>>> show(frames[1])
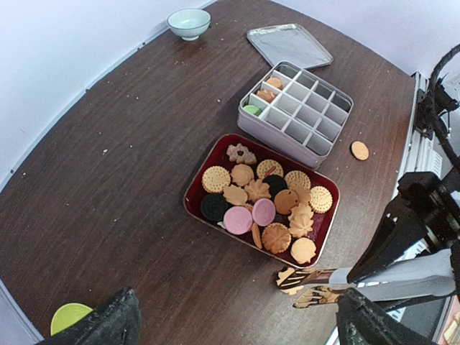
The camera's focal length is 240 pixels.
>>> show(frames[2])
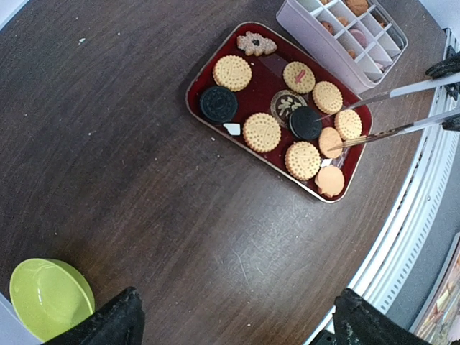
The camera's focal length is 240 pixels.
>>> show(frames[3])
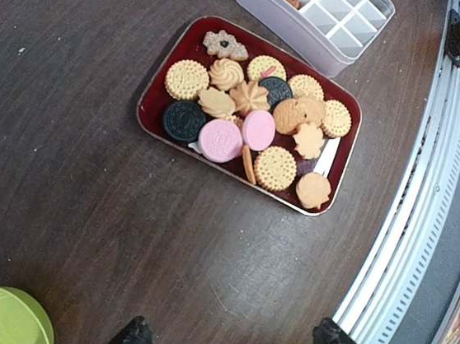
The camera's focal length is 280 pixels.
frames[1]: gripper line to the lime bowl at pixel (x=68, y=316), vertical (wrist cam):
Down 22 cm.
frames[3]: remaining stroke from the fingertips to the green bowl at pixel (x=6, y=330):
7 cm.
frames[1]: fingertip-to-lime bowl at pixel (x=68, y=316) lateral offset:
Left 27 cm.
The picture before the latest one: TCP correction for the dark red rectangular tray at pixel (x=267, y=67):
Right 4 cm, then up 10 cm.
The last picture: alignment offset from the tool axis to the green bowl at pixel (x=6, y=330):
Left 26 cm, then down 15 cm.
